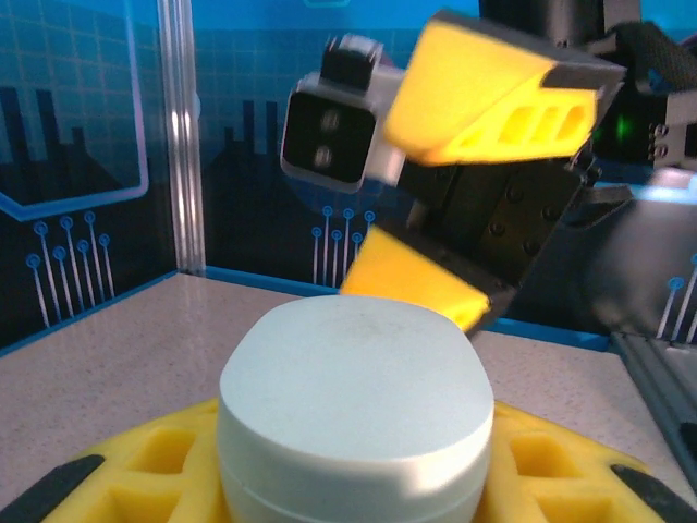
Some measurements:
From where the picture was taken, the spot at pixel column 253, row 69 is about 0.69 m away.
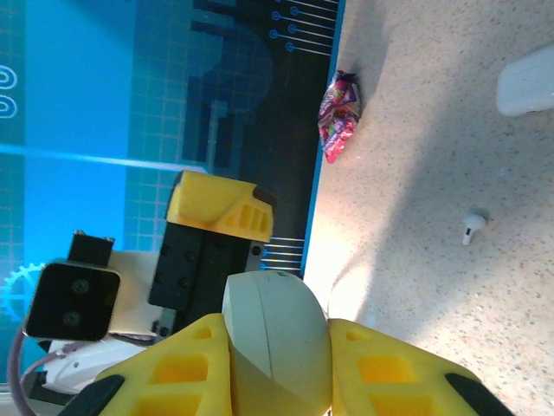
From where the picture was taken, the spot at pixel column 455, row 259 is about 0.33 m away.
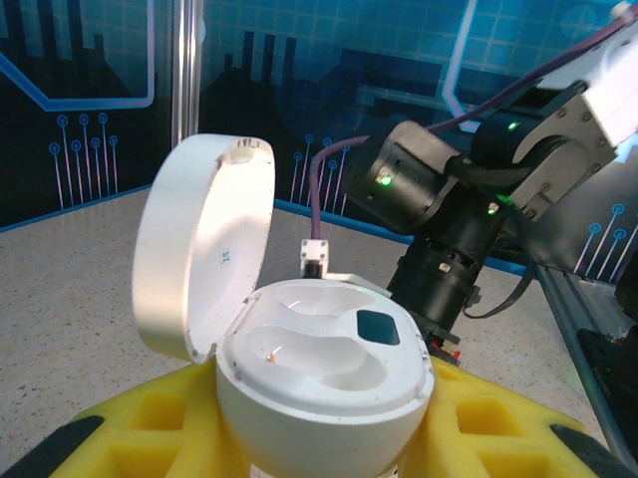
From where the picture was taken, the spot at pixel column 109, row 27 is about 0.60 m away.
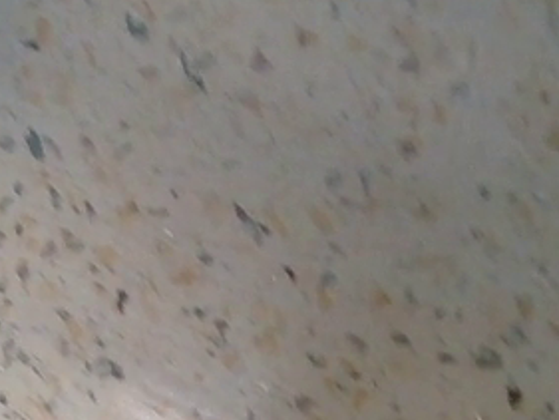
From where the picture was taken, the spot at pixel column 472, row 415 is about 0.10 m away.
